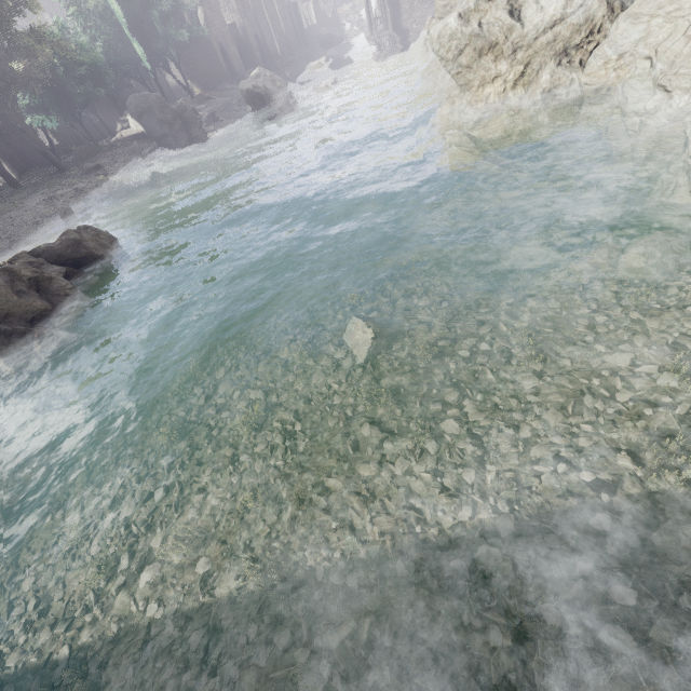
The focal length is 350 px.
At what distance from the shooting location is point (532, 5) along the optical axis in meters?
7.44

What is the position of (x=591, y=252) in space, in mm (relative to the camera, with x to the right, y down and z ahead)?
(3749, -1425, 5273)

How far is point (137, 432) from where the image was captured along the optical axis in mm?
5773

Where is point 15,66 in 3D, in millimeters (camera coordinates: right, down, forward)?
(-17796, -15058, 18641)

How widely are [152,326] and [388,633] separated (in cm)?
807

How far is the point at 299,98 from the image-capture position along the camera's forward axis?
26.9m

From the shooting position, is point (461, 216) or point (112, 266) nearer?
point (461, 216)

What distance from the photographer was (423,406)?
4.17 meters

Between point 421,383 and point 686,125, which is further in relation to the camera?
point 686,125

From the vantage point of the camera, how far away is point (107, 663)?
3406mm

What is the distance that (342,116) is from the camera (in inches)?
842

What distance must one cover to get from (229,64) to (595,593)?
66021 mm

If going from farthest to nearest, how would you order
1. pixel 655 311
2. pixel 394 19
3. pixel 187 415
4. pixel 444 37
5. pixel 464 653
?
pixel 394 19 → pixel 444 37 → pixel 187 415 → pixel 655 311 → pixel 464 653

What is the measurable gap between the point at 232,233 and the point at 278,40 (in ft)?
231

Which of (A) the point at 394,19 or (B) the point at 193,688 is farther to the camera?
(A) the point at 394,19

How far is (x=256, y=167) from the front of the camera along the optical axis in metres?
17.5

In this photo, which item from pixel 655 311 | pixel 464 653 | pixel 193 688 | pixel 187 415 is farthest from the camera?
pixel 187 415

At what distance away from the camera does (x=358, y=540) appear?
332cm

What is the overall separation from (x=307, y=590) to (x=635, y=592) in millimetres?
2551

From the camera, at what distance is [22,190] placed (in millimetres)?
22188

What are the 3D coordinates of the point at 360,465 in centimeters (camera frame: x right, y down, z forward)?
(16, 135, 387)

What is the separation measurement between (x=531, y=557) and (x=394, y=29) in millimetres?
53635

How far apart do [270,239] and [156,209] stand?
9.20 m
